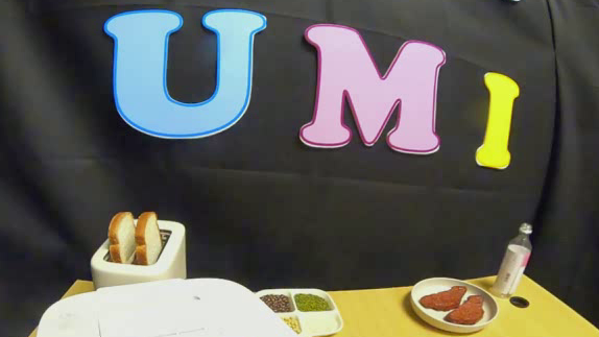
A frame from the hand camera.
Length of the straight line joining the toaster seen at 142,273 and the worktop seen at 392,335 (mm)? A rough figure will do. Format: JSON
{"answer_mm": 452}
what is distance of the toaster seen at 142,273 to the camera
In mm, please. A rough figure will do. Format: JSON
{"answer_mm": 384}
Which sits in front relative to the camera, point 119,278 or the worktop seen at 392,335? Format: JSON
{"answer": "point 119,278"}
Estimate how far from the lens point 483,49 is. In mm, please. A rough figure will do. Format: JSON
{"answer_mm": 758}
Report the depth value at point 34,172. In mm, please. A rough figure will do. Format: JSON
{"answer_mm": 534}
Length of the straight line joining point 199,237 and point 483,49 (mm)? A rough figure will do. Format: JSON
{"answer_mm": 908}
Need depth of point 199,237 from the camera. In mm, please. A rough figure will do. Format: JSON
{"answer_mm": 664}
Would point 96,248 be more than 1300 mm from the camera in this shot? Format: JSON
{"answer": false}
